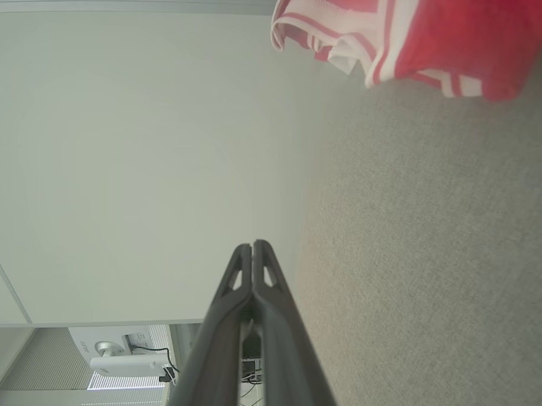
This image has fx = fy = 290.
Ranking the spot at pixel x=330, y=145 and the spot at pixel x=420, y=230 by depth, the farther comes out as the spot at pixel x=330, y=145.
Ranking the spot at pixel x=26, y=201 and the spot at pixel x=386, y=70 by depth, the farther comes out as the spot at pixel x=26, y=201.
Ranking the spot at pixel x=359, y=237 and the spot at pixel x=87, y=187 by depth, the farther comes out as the spot at pixel x=87, y=187.
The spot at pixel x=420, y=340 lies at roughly 200 mm from the camera.
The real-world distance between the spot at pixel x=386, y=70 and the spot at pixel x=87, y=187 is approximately 870 mm.
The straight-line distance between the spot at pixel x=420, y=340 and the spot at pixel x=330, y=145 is 232 mm.
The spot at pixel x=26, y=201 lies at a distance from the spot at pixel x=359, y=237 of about 922 mm.
